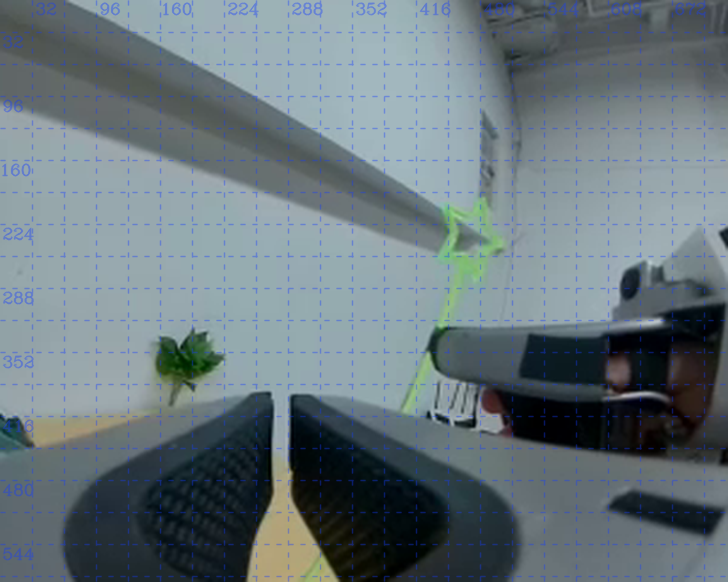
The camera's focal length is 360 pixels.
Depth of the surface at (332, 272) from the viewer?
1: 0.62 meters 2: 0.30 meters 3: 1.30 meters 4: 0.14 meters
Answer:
3
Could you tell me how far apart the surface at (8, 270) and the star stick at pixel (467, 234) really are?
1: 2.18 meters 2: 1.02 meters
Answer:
1
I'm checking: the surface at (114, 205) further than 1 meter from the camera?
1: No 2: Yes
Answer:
1
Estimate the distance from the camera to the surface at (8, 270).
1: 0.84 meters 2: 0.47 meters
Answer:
2
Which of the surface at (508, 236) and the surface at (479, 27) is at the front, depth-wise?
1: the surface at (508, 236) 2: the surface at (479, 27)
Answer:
2
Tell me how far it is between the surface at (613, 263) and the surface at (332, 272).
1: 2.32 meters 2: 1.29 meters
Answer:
1
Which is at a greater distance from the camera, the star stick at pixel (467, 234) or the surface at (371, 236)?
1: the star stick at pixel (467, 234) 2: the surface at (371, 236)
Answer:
1
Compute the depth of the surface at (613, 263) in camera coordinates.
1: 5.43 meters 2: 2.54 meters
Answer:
2
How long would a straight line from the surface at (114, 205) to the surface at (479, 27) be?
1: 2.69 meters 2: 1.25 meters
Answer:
1
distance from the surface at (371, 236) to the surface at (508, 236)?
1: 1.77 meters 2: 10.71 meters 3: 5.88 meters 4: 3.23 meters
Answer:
1
